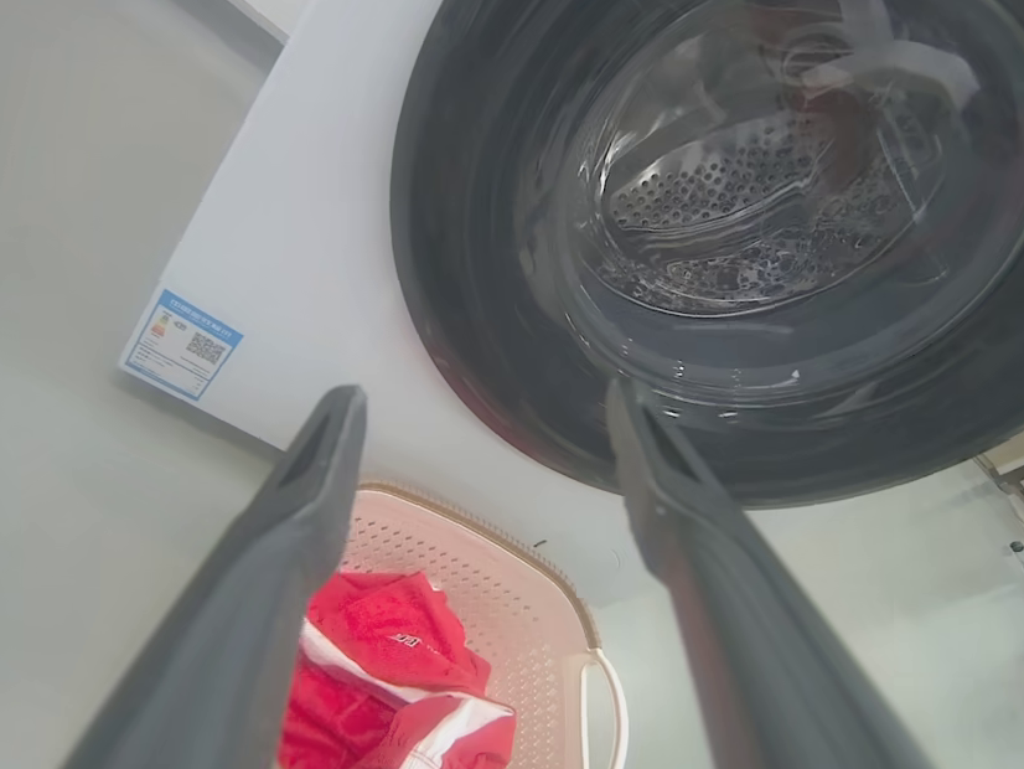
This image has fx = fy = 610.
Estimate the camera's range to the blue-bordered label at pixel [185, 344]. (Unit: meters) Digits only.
0.490
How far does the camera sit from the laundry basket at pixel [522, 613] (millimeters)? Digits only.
590
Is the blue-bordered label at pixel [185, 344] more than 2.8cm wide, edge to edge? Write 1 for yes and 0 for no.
1
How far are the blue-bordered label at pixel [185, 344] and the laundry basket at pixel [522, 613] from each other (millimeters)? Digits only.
393
